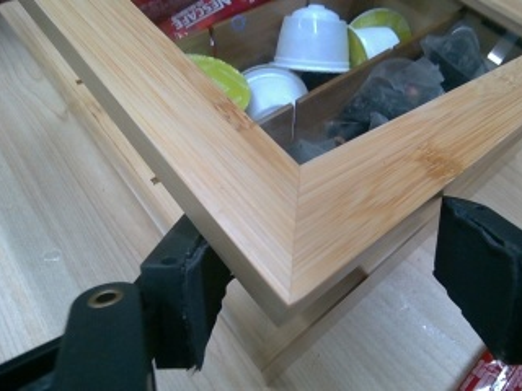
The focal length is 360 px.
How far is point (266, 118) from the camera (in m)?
0.159
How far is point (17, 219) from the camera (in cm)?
20.2
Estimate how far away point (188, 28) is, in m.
0.219
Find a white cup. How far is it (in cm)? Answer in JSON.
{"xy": [314, 41], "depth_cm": 19.8}
